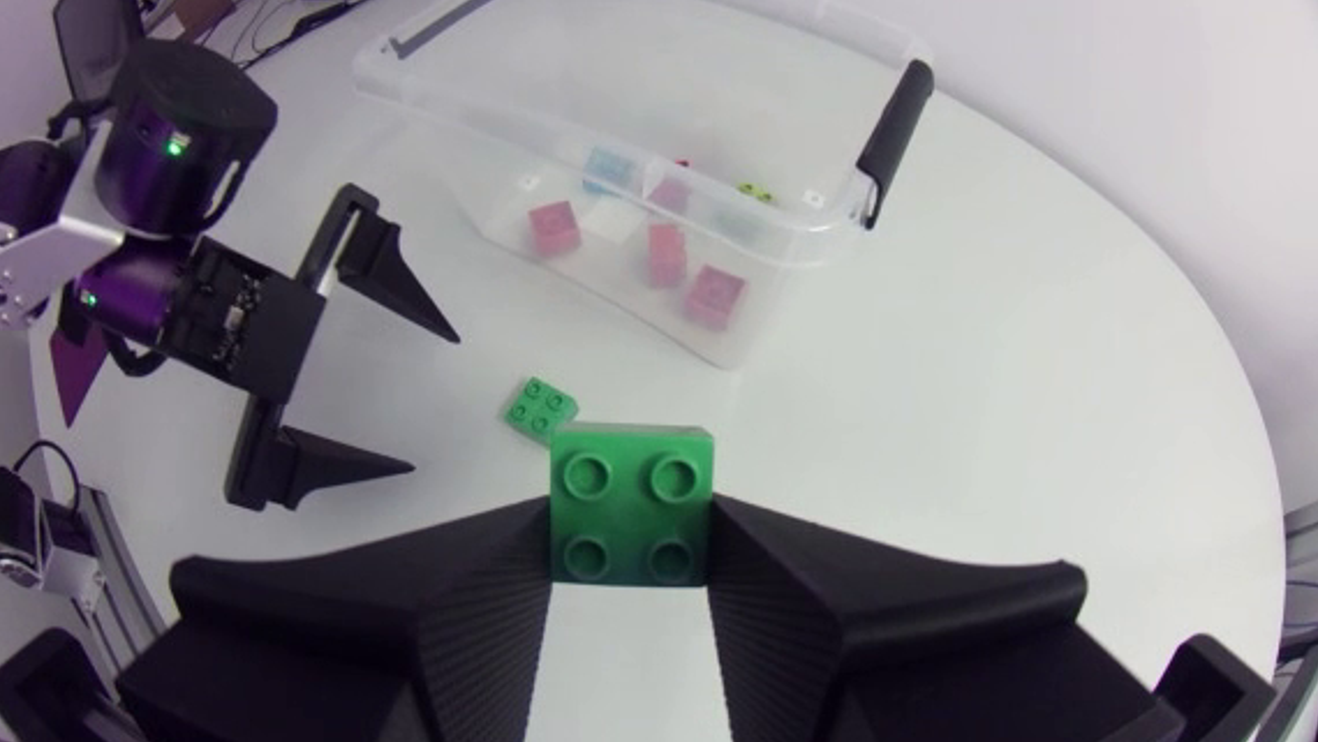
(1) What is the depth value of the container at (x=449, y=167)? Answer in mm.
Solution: Its depth is about 306 mm.
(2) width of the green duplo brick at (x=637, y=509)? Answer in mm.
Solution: Approximately 30 mm.
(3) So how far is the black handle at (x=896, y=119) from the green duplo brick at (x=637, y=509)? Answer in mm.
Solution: About 186 mm.
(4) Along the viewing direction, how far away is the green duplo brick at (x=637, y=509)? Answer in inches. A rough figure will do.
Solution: Its depth is about 4 in.
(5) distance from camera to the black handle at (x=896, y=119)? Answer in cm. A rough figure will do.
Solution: 18 cm.
